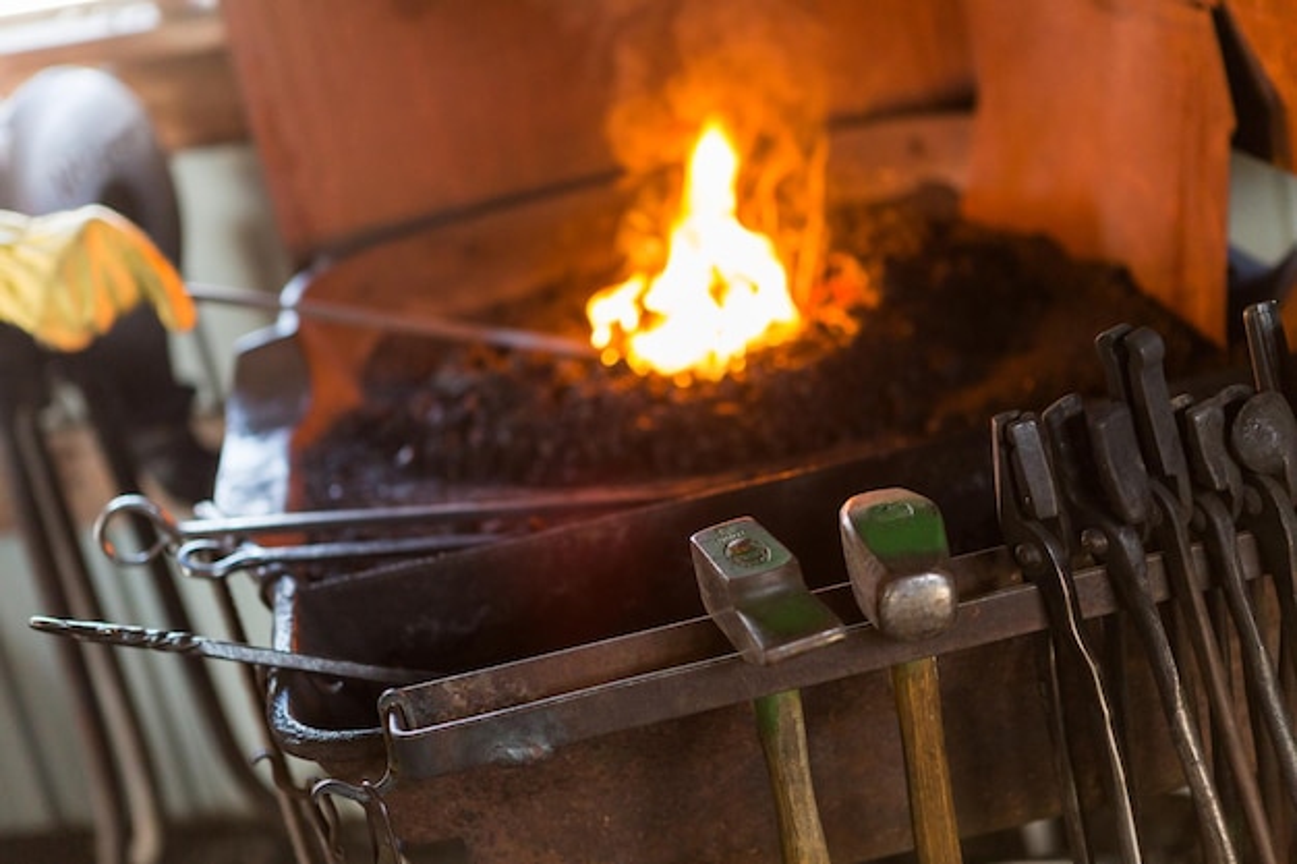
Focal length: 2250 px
Depth to the steel tool at pixel column 349, row 521, please. (in feet) Round it. around 6 ft
